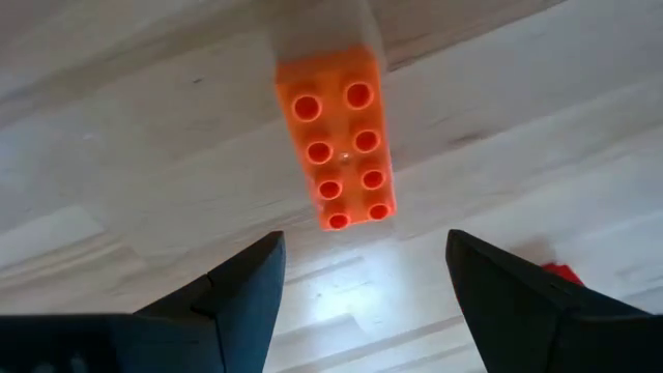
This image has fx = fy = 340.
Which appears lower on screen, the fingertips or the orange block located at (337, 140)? The fingertips are lower in the photo.
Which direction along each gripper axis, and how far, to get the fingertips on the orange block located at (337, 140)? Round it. It's 0.01 meters to the left, 0.03 meters up and 0.02 meters forward in the gripper's frame.
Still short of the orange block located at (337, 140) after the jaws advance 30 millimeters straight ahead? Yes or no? no
